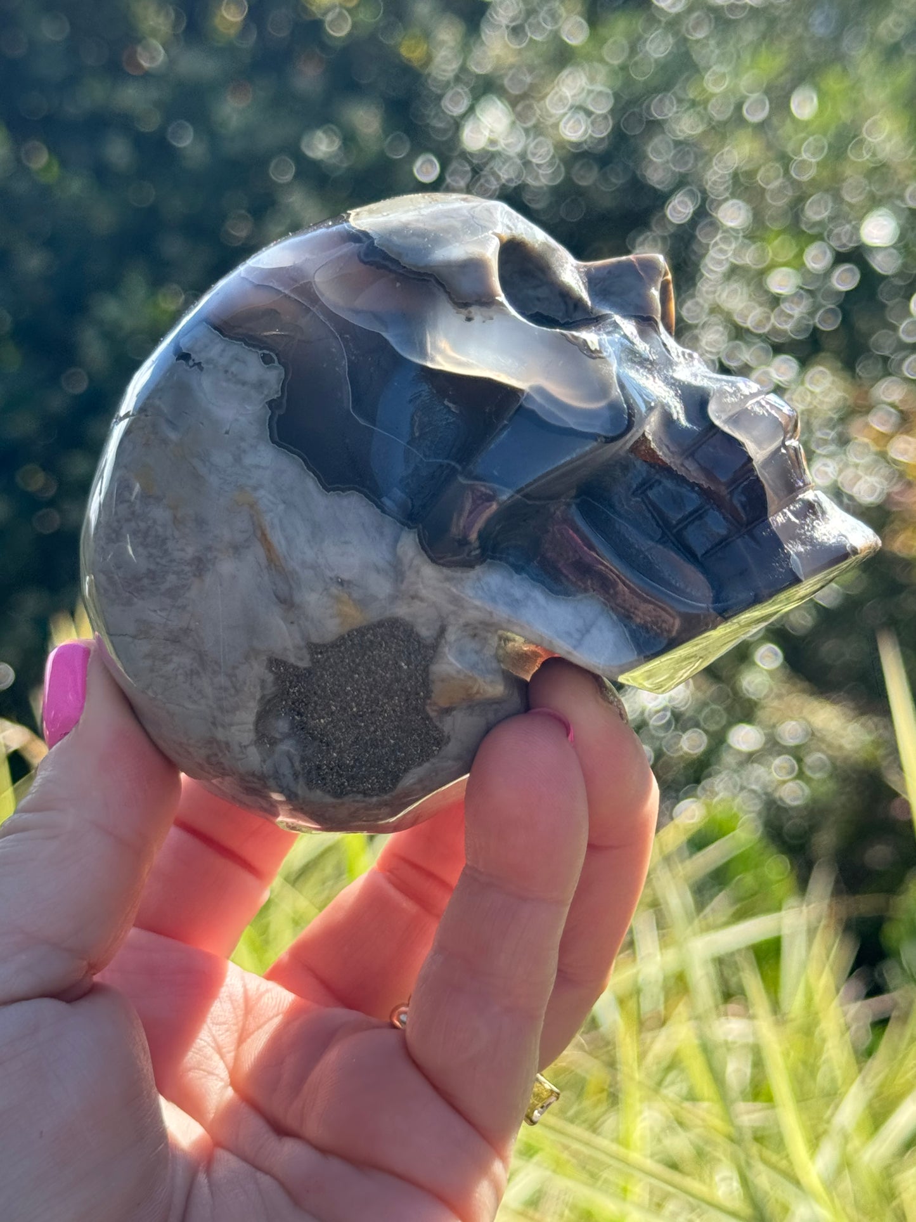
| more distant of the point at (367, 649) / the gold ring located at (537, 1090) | the gold ring located at (537, 1090) |
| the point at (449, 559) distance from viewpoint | 0.15 meters |
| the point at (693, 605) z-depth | 0.16 meters |
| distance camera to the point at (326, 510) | 0.15 meters |
